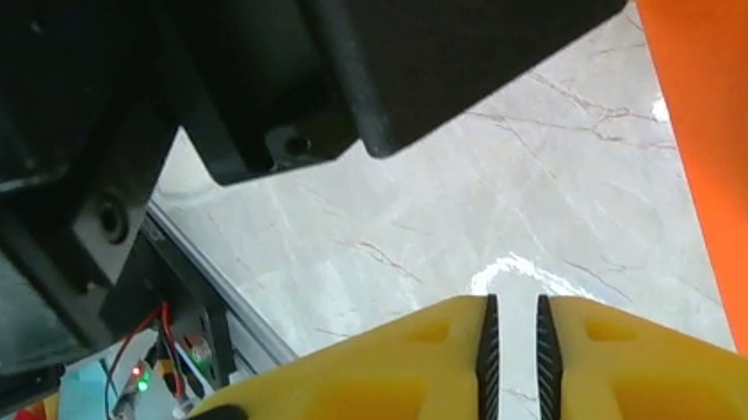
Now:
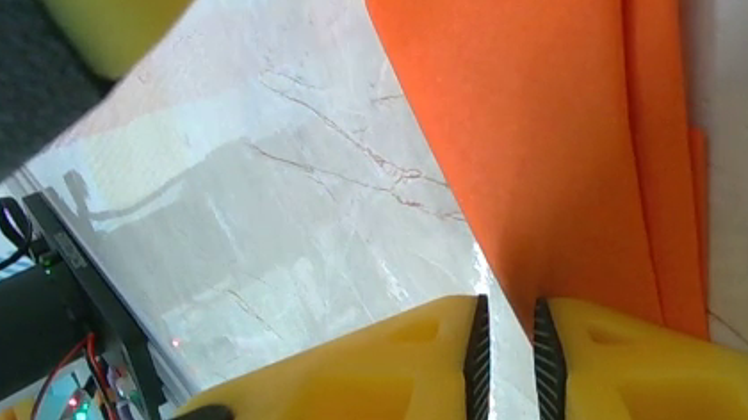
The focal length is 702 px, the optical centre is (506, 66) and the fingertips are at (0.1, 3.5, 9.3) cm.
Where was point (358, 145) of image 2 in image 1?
[564, 92]
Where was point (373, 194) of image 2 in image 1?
[570, 134]
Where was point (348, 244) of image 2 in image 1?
[529, 182]
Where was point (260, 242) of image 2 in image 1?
[418, 191]
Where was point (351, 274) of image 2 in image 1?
[526, 209]
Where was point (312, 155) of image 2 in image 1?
[506, 106]
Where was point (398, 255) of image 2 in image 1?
[586, 185]
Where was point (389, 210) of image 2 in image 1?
[585, 147]
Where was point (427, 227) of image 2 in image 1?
[625, 157]
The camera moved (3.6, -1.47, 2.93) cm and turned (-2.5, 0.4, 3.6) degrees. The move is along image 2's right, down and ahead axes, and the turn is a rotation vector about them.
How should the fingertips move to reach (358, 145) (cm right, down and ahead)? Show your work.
Same point in image 1: (564, 92)
Lens distortion: small
Without the rotation = (564, 92) rotated by (2.5, -0.4, -3.6) degrees = (560, 58)
Parallax in x = 560 - 358 = 202 px
Pixels from centre = 560 - 506 = 54 px
Depth = (focal length * move right - pixels from centre * move ahead) / parallax = (702 * 3.6 - 54 * 2.93) / 202 = (2527.2 - 158.22) / 202 = 2368.98 / 202 = 11.7 cm
Right of the camera = (x - centre x) * depth / focal length = (358 - 506) * 11.7 / 702 = -2.5 cm
Down from the camera = (y - centre y) * depth / focal length = (145 - 66) * 11.7 / 702 = 1.3 cm
Offset = (right, down, depth) - fingertips = (-2.5, 1.3, 11.7) - (0.1, 3.5, 9.3) = (-2.6, -2.2, 2.4) cm
Between the fingers? no
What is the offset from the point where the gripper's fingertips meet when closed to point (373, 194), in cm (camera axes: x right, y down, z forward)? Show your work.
Same point in image 1: (570, 134)
Lens distortion: small
Without the rotation = (570, 134) rotated by (2.5, -0.4, -3.6) degrees = (568, 99)
Parallax in x = 568 - 373 = 195 px
Pixels from centre = 568 - 506 = 62 px
Depth = (focal length * move right - pixels from centre * move ahead) / parallax = (702 * 3.6 - 62 * 2.93) / 195 = (2527.2 - 181.66) / 195 = 2345.54 / 195 = 12.0 cm
Right of the camera = (x - centre x) * depth / focal length = (373 - 506) * 12.0 / 702 = -2.3 cm
Down from the camera = (y - centre y) * depth / focal length = (194 - 66) * 12.0 / 702 = 2.2 cm
Offset = (right, down, depth) - fingertips = (-2.3, 2.2, 12.0) - (0.1, 3.5, 9.3) = (-2.4, -1.3, 2.7) cm
Between the fingers? no
